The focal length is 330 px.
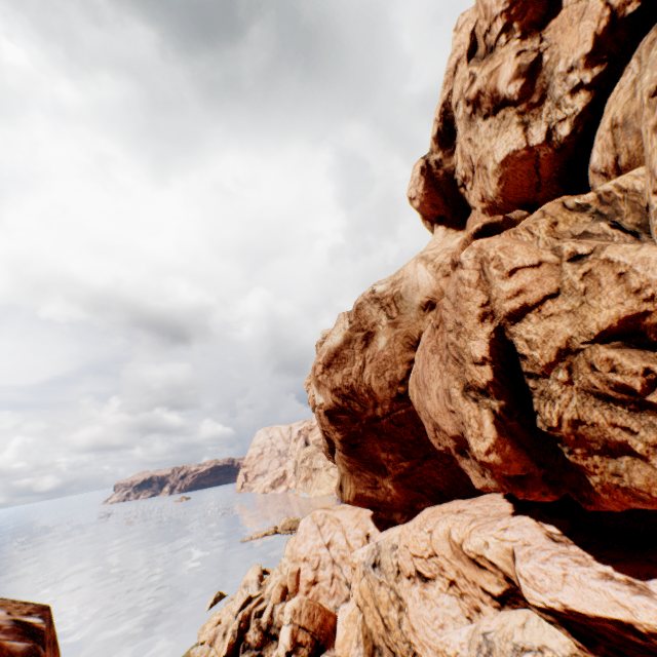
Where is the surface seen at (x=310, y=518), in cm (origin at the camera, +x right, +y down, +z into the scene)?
(-175, 1857, 3203)

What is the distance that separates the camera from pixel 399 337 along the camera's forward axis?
19.2 meters

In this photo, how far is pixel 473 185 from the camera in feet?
53.5

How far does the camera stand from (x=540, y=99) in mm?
11086

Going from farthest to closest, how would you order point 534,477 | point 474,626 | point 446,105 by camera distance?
point 446,105
point 474,626
point 534,477

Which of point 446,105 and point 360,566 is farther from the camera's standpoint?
point 360,566

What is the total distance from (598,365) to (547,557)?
25.1 feet

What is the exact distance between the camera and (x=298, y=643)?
23.0 m

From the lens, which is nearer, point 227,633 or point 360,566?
point 360,566

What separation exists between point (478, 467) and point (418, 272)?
1029cm

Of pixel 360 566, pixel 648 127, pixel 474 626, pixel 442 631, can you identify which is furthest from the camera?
pixel 360 566

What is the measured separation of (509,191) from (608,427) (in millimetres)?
9118

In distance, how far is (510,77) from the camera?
11328 millimetres

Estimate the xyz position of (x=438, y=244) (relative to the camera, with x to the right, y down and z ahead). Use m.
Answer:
(6.17, -4.68, 18.36)

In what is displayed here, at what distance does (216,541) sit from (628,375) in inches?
3363

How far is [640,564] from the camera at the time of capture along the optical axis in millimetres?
9266

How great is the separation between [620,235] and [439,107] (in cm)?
1465

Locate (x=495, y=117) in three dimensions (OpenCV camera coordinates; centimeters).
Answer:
(651, -823, 1281)

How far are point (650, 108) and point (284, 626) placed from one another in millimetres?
32835

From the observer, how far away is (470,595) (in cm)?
1448

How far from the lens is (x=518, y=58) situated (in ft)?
36.4

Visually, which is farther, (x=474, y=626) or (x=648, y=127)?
(x=474, y=626)

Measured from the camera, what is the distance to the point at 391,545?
866 inches
